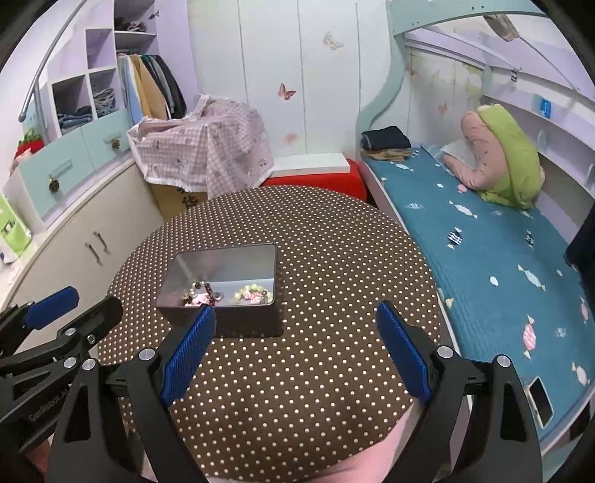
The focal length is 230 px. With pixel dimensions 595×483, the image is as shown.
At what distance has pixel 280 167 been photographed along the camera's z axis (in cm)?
148.8

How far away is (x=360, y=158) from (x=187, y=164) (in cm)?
116.0

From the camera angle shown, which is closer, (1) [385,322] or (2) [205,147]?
(1) [385,322]

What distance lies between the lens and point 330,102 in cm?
138.4

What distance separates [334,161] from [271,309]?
4.810 ft

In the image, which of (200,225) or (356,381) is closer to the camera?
(356,381)

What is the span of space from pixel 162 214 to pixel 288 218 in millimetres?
1048

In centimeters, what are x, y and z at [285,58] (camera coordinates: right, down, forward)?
(-5.1, -128.1, 116.6)

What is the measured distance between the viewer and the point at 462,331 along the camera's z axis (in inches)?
19.00

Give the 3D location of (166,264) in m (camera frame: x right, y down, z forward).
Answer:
(-0.232, 0.031, 0.378)

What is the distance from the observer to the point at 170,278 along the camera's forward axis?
0.27m

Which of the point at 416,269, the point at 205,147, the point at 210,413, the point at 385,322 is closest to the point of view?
the point at 385,322

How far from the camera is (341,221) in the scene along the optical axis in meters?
0.42

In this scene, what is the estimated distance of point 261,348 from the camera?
0.25m

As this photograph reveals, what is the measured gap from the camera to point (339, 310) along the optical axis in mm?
281

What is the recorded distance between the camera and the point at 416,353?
0.07 metres

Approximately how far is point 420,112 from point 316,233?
1647 mm

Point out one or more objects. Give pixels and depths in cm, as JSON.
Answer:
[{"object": "teal patterned sheet", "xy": [483, 253], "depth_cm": 67.8}]
